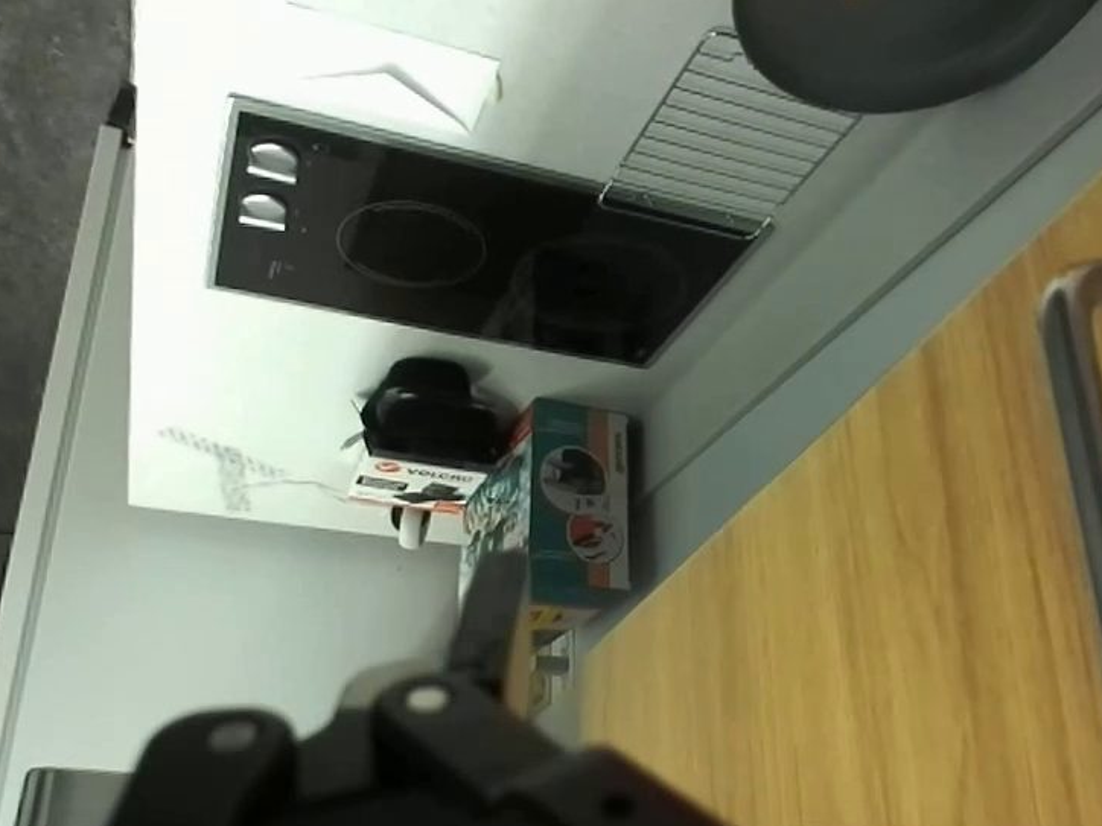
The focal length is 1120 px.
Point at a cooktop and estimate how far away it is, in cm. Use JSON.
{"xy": [388, 228], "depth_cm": 109.3}
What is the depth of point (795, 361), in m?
1.128
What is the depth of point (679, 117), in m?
0.955
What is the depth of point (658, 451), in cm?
138.0
